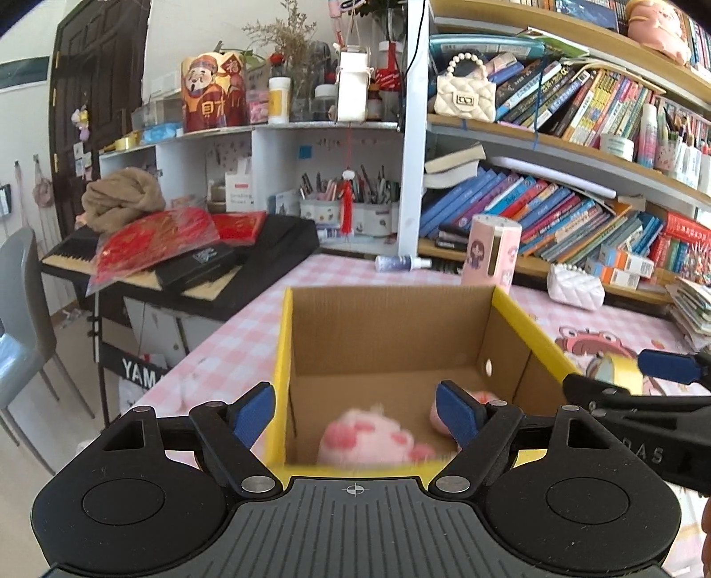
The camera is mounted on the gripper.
Of the point at <510, 436> and the keyboard @ <75, 250>, the camera is closer to the point at <510, 436>.
The distance from the camera to the point at <109, 173> is 956 mm.
The distance from the point at <331, 37> to the keyboard @ <75, 250> is 991 mm.
The distance separating the point at <104, 417> and the point at <281, 371> is roughly 1353 mm.
